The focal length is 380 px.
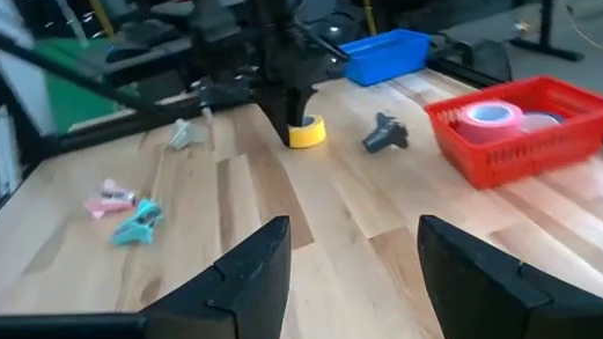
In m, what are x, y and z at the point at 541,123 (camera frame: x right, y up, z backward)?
(0.252, 0.049, -0.380)

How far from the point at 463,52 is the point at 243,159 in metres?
0.43

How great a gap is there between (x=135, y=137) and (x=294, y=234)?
47.0 cm

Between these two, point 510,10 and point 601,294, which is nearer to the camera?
point 601,294

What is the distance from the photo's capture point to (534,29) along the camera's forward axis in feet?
11.33

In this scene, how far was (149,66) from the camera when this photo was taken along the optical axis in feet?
3.48

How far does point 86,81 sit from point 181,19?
1.994 ft

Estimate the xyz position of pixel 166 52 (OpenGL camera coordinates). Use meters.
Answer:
(-0.376, 0.326, -1.066)

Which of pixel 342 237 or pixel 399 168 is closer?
pixel 342 237

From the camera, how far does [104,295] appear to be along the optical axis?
0.35 meters

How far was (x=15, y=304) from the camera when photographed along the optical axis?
37.1 centimetres

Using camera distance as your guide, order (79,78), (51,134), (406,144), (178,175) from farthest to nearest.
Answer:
1. (51,134)
2. (79,78)
3. (178,175)
4. (406,144)

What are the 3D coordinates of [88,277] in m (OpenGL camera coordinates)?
(-0.210, -0.106, -0.382)

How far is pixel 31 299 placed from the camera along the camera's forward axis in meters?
0.37

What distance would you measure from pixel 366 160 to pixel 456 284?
1.238 ft

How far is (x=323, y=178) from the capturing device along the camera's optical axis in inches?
17.28

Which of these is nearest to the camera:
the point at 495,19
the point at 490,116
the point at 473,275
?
the point at 473,275

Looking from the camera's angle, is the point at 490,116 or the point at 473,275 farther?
the point at 490,116

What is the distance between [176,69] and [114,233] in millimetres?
762

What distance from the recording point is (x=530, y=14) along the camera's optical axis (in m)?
3.85

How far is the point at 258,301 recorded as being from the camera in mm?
73

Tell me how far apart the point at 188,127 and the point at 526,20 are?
4260 millimetres

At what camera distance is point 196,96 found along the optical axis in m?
0.77
